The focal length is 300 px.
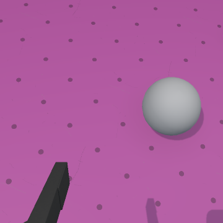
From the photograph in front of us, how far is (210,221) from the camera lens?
13.53 inches

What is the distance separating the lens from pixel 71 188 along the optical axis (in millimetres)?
350

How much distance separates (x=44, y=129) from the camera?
1.249 ft

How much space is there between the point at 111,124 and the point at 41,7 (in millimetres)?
224

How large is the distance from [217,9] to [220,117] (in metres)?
0.206

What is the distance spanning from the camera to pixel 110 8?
18.90 inches

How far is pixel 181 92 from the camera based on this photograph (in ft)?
1.096

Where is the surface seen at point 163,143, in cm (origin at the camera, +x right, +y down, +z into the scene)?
(6.8, 4.2, 38.3)

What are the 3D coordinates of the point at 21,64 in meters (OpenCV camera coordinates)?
(-0.126, -0.066, 0.421)

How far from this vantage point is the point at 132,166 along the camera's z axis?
0.367 m

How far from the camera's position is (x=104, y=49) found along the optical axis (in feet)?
1.453

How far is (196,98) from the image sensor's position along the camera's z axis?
0.341m

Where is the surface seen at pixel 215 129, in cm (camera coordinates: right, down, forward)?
(14.1, 2.4, 39.8)

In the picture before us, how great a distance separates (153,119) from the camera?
346 mm
